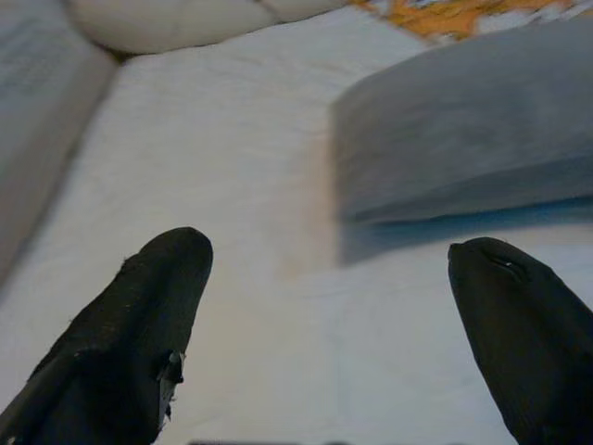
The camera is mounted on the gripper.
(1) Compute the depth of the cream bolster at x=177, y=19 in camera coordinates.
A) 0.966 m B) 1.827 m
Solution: A
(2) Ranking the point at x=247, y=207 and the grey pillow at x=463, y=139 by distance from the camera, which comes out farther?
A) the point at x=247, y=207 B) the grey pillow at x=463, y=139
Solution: A
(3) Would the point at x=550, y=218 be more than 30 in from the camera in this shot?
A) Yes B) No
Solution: B
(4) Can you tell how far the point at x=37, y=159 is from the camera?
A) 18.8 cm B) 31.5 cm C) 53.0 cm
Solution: C
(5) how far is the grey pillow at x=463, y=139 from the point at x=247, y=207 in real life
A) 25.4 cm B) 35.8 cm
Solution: A
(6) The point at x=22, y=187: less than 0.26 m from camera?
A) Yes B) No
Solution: B
